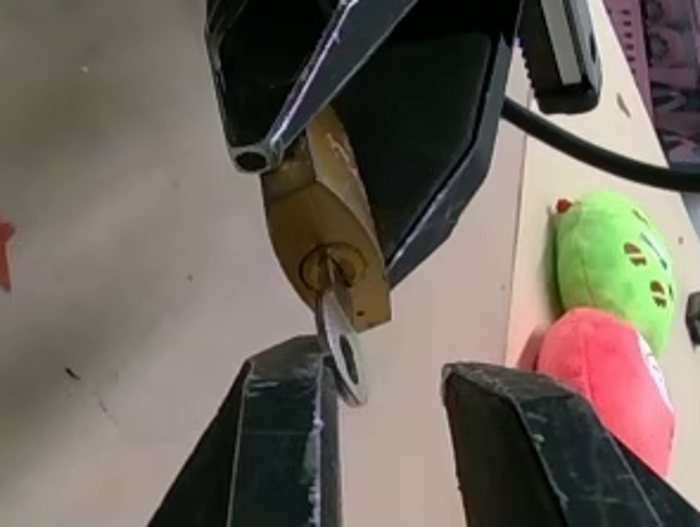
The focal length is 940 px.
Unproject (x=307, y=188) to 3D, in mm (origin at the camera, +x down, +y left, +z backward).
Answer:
(-8, 5, -109)

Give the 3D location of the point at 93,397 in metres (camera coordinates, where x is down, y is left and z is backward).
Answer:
(0.027, 0.052, -0.190)

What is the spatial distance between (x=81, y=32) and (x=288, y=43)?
115 mm

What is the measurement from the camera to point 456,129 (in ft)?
0.508

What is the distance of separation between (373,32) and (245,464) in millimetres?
59

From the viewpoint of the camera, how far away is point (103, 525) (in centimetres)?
18.4

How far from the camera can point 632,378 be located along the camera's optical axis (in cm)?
39.0

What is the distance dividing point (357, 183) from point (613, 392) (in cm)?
29.3

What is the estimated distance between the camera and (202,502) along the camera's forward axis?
72 mm

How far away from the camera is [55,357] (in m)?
0.183

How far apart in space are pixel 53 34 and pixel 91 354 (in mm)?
69

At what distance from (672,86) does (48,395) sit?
35.05 inches

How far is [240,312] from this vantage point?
240 mm

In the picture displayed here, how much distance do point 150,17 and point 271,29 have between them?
131 millimetres

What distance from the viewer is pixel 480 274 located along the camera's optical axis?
0.395m

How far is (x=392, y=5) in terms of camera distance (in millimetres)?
116

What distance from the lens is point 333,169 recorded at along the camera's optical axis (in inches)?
4.44

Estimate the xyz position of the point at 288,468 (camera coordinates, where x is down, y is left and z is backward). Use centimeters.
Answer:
(1.6, 0.5, -7.4)
